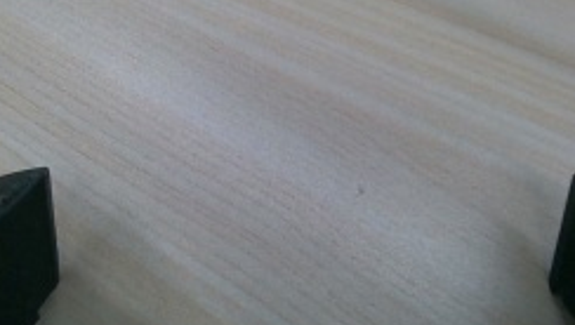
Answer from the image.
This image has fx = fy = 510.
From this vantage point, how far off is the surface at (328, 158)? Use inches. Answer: 4.4 in
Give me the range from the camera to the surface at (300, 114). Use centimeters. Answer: 11.5 cm
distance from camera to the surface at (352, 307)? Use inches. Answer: 3.9 in
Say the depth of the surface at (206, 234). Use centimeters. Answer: 10.2 cm
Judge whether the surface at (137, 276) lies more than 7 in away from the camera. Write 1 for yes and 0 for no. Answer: 0
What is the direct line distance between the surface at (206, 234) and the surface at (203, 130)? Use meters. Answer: 0.023 m
